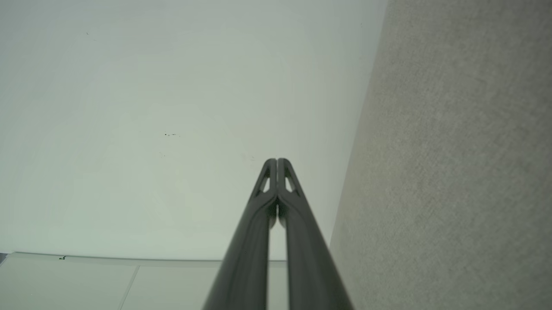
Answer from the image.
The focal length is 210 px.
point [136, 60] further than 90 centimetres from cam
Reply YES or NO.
NO
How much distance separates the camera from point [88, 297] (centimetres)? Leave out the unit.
75.6
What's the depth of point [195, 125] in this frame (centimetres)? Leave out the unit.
62.6
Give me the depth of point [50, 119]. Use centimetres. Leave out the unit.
60.1
